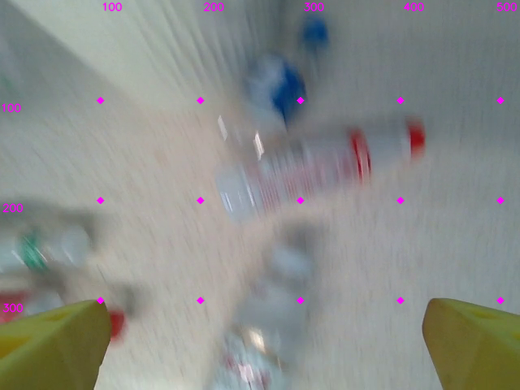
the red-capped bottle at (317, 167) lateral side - Right.
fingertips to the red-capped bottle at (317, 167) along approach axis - 7.8 in.
